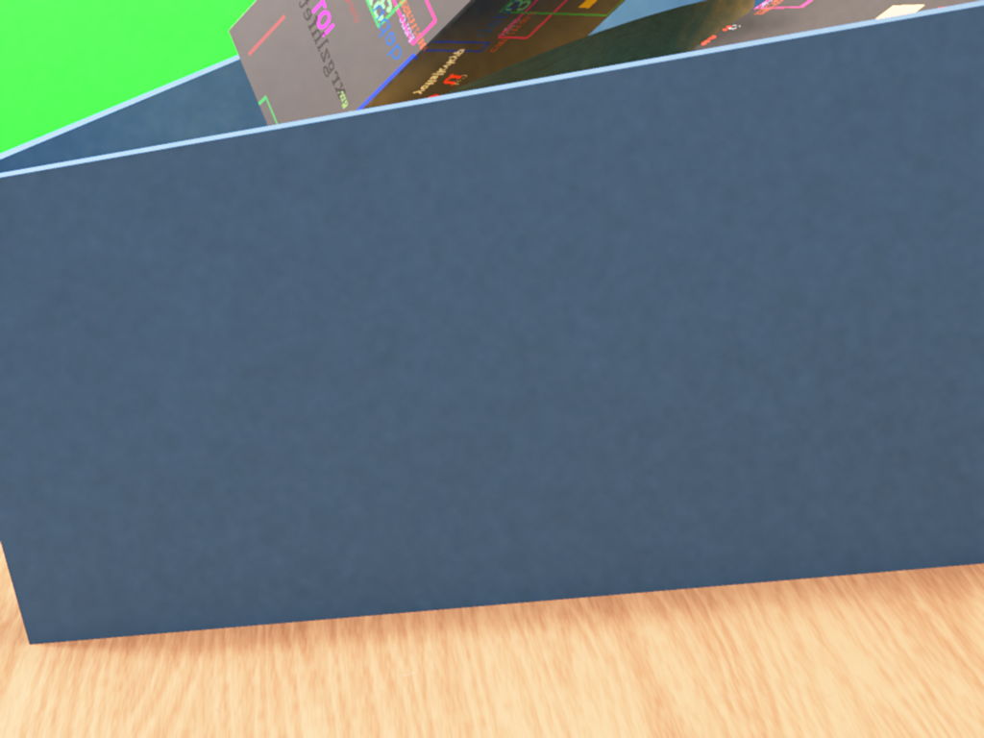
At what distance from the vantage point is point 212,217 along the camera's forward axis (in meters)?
0.936

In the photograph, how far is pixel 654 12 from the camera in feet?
3.815

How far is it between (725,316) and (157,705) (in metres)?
0.226

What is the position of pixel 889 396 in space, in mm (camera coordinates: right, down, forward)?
(122, 8, 859)

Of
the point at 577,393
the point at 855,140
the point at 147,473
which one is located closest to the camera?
the point at 855,140

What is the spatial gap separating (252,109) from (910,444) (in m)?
0.420

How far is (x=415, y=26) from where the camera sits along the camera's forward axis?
0.977 m

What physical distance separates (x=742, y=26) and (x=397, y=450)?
0.194m

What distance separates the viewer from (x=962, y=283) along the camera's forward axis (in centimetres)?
83.9

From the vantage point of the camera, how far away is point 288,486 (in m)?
0.955

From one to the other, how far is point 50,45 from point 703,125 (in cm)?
89.5

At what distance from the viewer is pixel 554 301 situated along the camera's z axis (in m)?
0.895

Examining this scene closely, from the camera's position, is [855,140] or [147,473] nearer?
[855,140]

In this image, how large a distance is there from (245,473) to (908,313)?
0.801ft

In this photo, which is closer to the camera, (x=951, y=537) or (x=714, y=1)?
(x=951, y=537)

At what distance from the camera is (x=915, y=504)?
2.842 ft

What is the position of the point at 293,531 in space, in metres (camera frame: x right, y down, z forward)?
(-0.068, 0.056, 0.960)

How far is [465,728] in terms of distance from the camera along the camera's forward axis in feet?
2.713

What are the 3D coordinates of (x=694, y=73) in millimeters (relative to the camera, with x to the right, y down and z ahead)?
(62, -90, 853)

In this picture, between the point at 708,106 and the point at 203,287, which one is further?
the point at 203,287

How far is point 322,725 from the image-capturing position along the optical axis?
2.821 ft

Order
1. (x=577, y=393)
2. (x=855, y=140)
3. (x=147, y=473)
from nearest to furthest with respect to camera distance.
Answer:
(x=855, y=140)
(x=577, y=393)
(x=147, y=473)

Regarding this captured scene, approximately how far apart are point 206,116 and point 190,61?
0.545 metres
